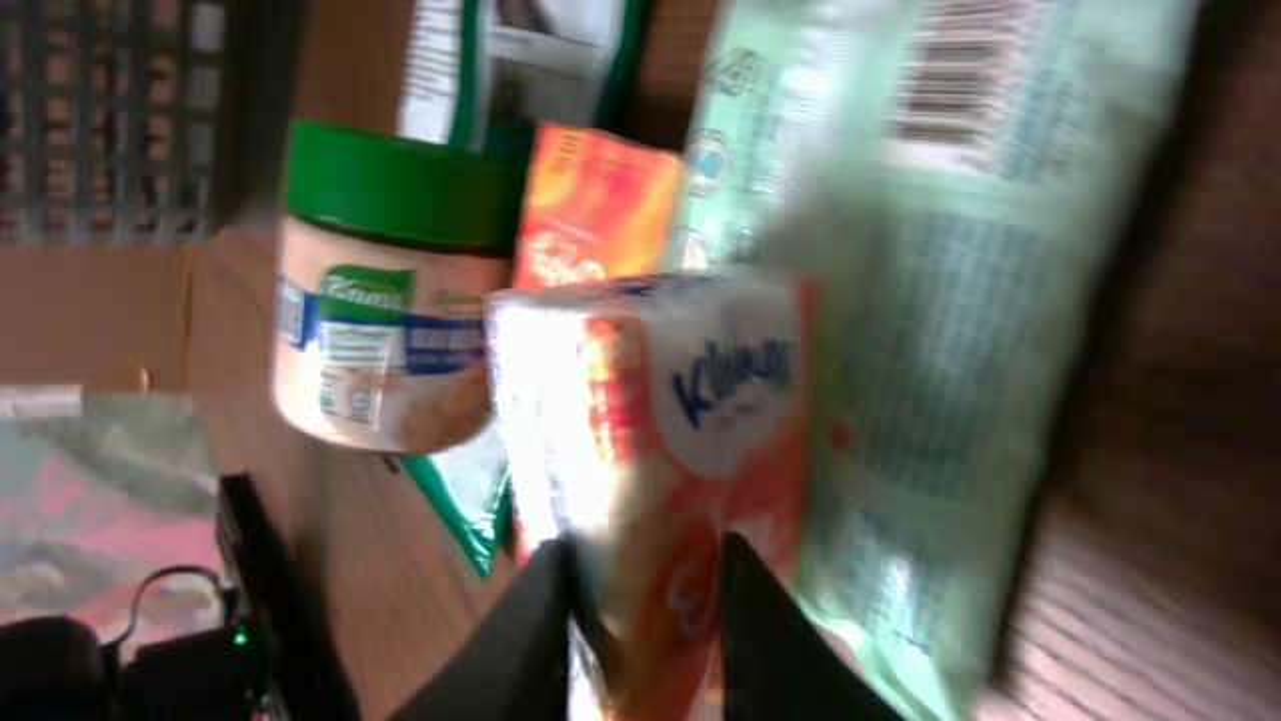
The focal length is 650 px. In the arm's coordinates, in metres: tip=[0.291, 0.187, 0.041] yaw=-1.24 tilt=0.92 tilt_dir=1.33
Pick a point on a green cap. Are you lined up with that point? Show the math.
Green cap: at (415, 191)
Where the gripper would land, going straight down: (839, 532)
Error right in the image ≈ -0.086 m
Error up in the image ≈ 0.077 m
Image right, in the arm's axes = (cos(yaw), sin(yaw)) = (cos(-1.24), sin(-1.24)) = (0.325, -0.946)
Image up, in the arm's axes = (-sin(yaw), cos(yaw)) = (0.946, 0.325)
Move = error right * image right + error up * image up = -0.086 * (0.325, -0.946) + 0.077 * (0.946, 0.325) = (0.045, 0.106) m
Target = tip + move = (0.291, 0.187) + (0.045, 0.106) = (0.336, 0.293) m
Distance to move = sqrt(0.045^2 + 0.106^2) = 0.115 m
Lined up (within 0.02 m)? 0.115 >= 0.02, so no
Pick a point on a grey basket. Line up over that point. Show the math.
Grey basket: at (113, 63)
Where the gripper would land, going straight down: (839, 532)
Error right in the image ≈ -0.395 m
Error up in the image ≈ 0.205 m
Image right, in the arm's axes = (cos(yaw), sin(yaw)) = (cos(-1.24), sin(-1.24)) = (0.325, -0.946)
Image up, in the arm's axes = (-sin(yaw), cos(yaw)) = (0.946, 0.325)
Move = error right * image right + error up * image up = -0.395 * (0.325, -0.946) + 0.205 * (0.946, 0.325) = (0.066, 0.440) m
Target = tip + move = (0.291, 0.187) + (0.066, 0.440) = (0.357, 0.627) m
Distance to move = sqrt(0.066^2 + 0.440^2) = 0.445 m
Lined up before moving (within 0.02 m)? 0.445 >= 0.02, so no
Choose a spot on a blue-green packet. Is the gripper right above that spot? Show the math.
Blue-green packet: at (927, 133)
Where the gripper would land, going straight down: (839, 532)
Error right in the image ≈ 0.030 m
Error up in the image ≈ 0.068 m
Image right, in the arm's axes = (cos(yaw), sin(yaw)) = (cos(-1.24), sin(-1.24)) = (0.325, -0.946)
Image up, in the arm's axes = (-sin(yaw), cos(yaw)) = (0.946, 0.325)
Move = error right * image right + error up * image up = 0.030 * (0.325, -0.946) + 0.068 * (0.946, 0.325) = (0.074, -0.006) m
Target = tip + move = (0.291, 0.187) + (0.074, -0.006) = (0.365, 0.181) m
Distance to move = sqrt(0.074^2 + (-0.006)^2) = 0.074 m
Lined up (within 0.02 m)? 0.074 >= 0.02, so no
